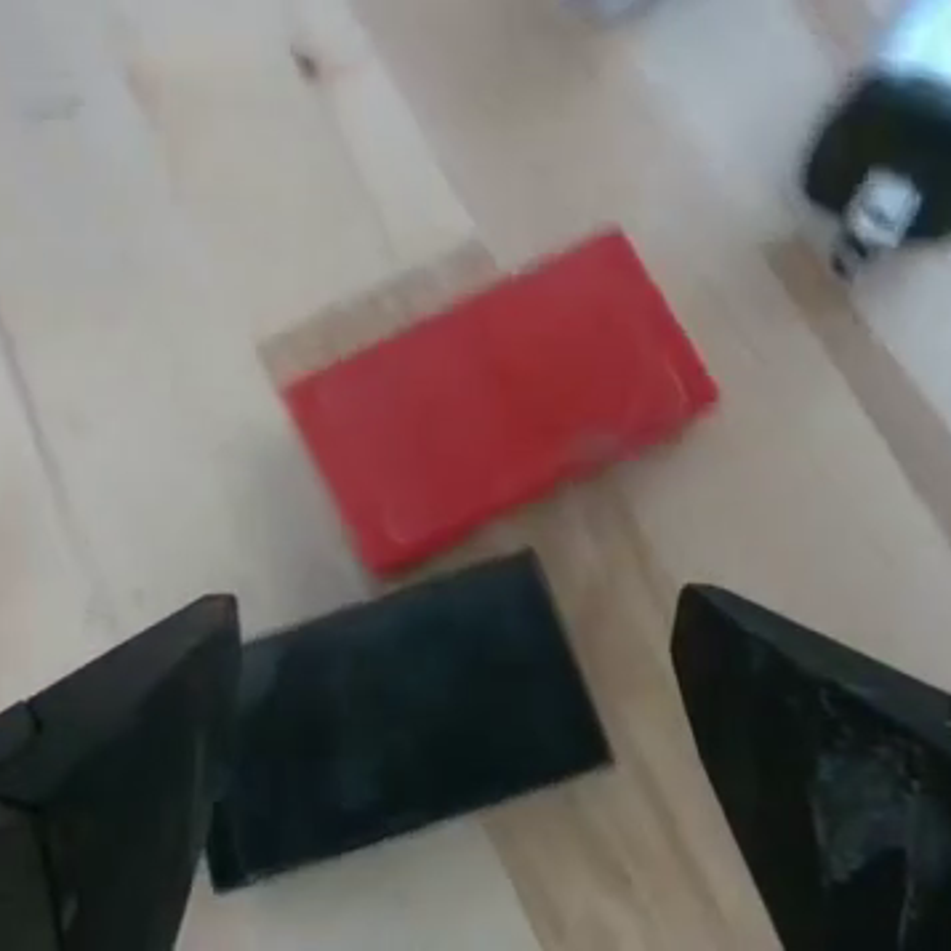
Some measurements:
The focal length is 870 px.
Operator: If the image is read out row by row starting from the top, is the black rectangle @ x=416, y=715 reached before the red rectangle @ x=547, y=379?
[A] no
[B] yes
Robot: [A] no
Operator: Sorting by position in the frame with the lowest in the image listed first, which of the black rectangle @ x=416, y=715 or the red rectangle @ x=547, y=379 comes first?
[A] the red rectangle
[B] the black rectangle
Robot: [B] the black rectangle
